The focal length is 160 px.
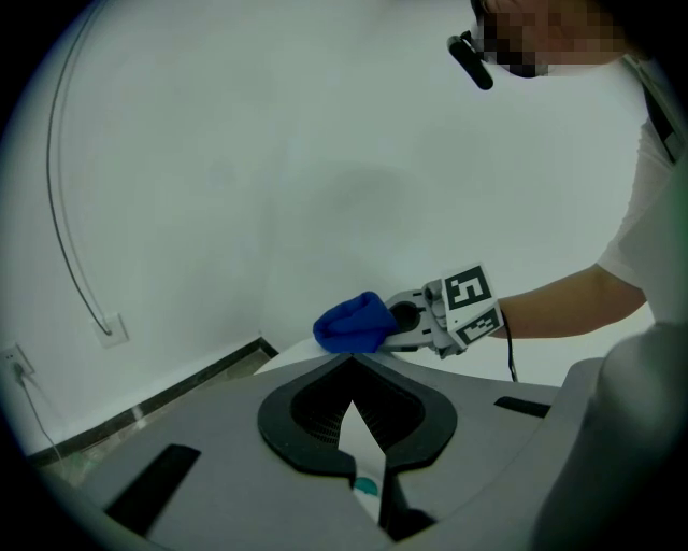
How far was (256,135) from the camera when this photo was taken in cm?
34.5

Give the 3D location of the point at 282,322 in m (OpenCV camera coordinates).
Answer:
(-0.292, 0.216, 0.696)

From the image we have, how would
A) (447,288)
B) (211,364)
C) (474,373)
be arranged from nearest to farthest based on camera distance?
1. (447,288)
2. (474,373)
3. (211,364)

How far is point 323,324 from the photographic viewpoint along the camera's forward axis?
243 millimetres

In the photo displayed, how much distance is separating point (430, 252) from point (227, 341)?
2.825 feet

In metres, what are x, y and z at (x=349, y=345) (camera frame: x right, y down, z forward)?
(0.005, 0.101, 0.219)

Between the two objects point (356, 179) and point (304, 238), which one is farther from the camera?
point (304, 238)

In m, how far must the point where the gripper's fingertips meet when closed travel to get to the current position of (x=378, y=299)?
0.117

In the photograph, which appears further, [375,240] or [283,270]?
[283,270]

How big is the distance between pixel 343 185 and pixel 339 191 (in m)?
0.022

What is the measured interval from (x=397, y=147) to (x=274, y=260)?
0.601 m

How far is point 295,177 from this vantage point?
524 mm

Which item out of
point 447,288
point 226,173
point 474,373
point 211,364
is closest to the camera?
point 447,288

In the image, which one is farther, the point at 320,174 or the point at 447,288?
the point at 320,174

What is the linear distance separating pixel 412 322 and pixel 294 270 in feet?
1.591

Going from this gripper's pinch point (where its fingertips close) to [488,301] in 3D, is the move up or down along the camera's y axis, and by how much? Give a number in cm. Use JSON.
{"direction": "up", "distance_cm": 2.5}

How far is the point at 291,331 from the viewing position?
2.216 feet

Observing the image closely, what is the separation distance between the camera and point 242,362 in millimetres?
681

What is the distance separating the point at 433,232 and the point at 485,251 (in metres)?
0.152

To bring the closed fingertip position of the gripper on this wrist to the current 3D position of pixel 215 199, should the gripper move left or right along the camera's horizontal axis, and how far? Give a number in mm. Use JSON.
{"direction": "left", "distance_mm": 369}

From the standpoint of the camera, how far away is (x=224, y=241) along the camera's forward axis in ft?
1.432

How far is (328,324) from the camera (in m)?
0.240

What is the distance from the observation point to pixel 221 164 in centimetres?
31.7

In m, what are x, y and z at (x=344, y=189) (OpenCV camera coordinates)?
(-0.005, -0.269, 0.477)

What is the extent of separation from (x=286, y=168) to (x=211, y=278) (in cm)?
46.0

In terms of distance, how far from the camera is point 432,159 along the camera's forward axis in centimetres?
36.0

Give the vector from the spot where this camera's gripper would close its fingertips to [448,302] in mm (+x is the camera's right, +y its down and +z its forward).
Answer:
(117, -19, 67)
